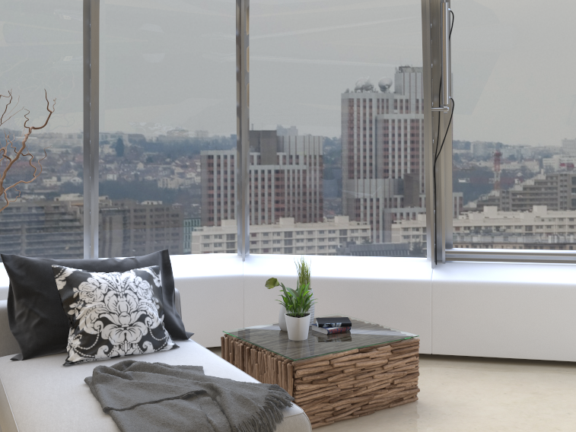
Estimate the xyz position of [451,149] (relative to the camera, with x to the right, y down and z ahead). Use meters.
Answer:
(1.31, -0.53, 5.32)

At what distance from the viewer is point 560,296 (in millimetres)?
4967

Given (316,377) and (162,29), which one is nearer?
(316,377)

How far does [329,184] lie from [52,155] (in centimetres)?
225

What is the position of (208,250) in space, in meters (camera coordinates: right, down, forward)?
(-0.70, 0.31, 6.08)

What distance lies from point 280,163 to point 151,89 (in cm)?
123

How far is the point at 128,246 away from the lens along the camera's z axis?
5.86 meters

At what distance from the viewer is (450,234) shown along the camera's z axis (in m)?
5.57

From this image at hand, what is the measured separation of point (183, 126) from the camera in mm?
5628

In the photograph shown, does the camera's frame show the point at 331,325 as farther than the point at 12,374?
Yes

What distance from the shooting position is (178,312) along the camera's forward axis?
15.1 ft

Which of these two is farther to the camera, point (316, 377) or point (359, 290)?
point (359, 290)

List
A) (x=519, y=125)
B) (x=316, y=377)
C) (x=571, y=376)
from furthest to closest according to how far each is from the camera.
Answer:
(x=519, y=125)
(x=571, y=376)
(x=316, y=377)

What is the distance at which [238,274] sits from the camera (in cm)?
565

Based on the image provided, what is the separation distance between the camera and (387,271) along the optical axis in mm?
5430

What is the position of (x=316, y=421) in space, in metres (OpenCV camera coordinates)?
(0.17, 1.18, 3.93)

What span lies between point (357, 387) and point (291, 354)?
18.3 inches

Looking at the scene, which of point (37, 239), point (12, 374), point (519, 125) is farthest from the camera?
point (37, 239)

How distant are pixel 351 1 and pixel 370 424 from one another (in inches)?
123

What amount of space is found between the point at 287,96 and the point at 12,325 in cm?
275

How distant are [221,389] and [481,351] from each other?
9.21 feet

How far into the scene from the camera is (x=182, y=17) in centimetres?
532

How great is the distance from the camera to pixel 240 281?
563 cm
